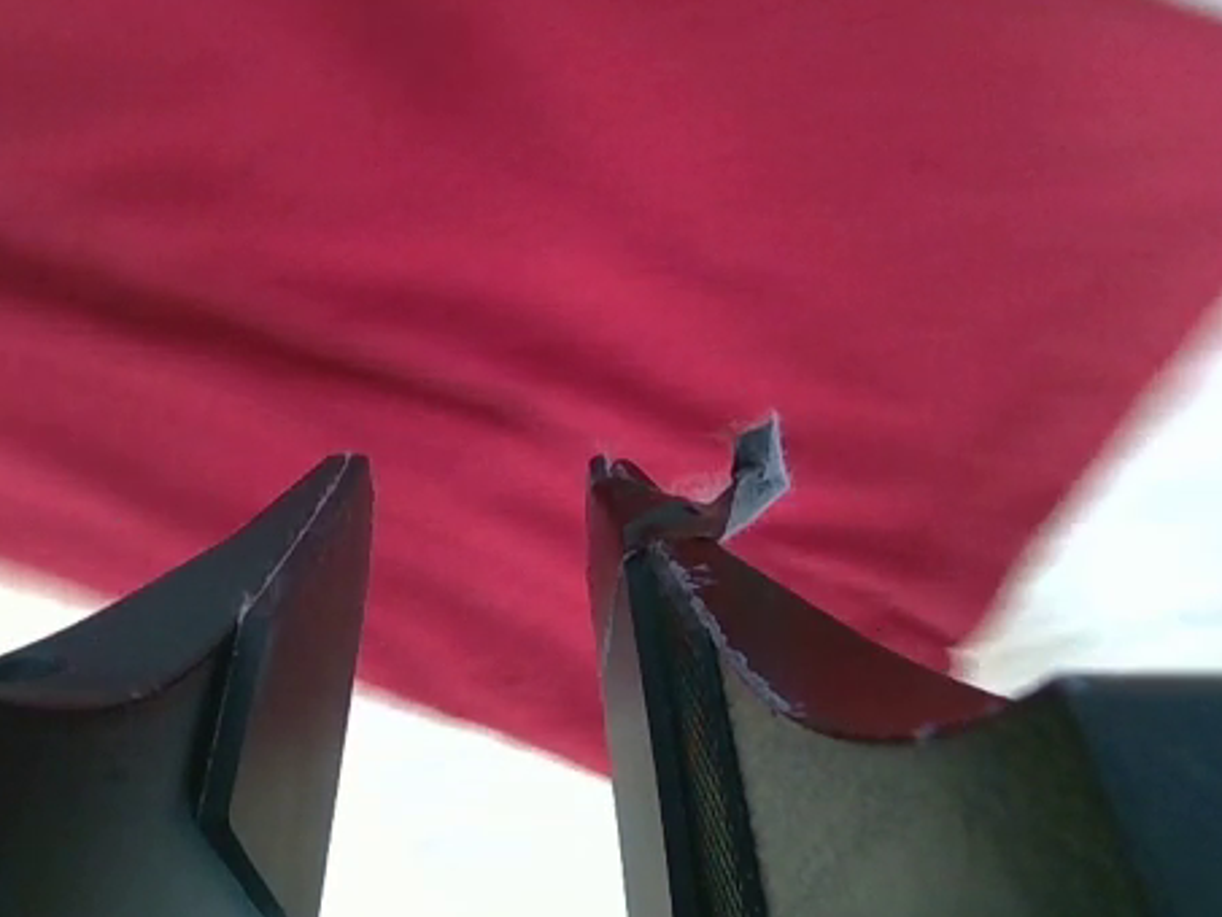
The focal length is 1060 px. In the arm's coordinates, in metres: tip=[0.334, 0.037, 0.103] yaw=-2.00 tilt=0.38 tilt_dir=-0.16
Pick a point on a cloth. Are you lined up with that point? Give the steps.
Cloth: pixel (435, 57)
Spot straight below the gripper: (523, 229)
Gap right in the picture ~ -0.019 m
Gap up in the picture ~ 0.036 m
Picture right, in the arm's axes = (cos(yaw), sin(yaw)) = (cos(-2.00), sin(-2.00)) = (-0.416, -0.909)
Picture up, in the arm's axes = (-sin(yaw), cos(yaw)) = (0.909, -0.416)
Move = gap right * picture right + gap up * picture up = -0.019 * (-0.416, -0.909) + 0.036 * (0.909, -0.416) = (0.041, 0.002) m
Goal = tip + move = (0.334, 0.037) + (0.041, 0.002) = (0.375, 0.039) m
Length of the move = sqrt(0.041**2 + 0.002**2) = 0.041 m
Lined up (within 0.02 m)? 0.041 >= 0.02, so no
